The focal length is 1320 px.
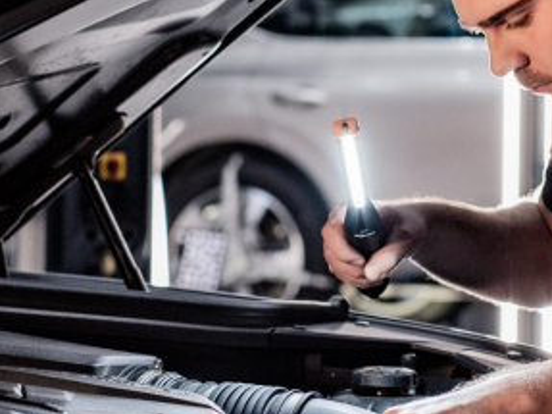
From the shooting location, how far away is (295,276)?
14.6 feet

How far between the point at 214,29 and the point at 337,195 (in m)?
2.79

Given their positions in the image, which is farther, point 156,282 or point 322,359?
point 156,282

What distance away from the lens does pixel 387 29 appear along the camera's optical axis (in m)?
4.46

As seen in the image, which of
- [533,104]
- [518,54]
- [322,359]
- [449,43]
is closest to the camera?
[518,54]

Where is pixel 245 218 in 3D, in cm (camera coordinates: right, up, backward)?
(-10, -4, -461)

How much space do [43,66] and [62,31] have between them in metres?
0.09

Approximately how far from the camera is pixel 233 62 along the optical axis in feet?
15.0

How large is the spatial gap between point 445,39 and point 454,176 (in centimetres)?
46

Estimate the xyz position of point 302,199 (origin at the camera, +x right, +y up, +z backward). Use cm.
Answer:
(9, 3, -452)

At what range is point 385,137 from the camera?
4432mm

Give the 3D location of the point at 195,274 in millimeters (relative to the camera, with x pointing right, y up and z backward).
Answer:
(-134, -112, -2255)

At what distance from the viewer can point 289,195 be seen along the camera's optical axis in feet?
14.9

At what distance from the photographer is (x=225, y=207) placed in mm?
4611

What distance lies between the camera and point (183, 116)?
463cm

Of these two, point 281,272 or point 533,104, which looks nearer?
point 533,104

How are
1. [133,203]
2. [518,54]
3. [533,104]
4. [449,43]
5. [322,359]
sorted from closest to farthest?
[518,54] → [322,359] → [533,104] → [133,203] → [449,43]

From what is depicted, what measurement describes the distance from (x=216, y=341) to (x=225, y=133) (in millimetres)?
3041

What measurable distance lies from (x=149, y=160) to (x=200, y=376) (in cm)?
126

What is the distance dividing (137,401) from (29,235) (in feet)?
5.70

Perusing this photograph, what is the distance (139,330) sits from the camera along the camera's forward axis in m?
1.60

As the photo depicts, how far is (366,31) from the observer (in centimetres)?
448

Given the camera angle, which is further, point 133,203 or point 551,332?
point 133,203
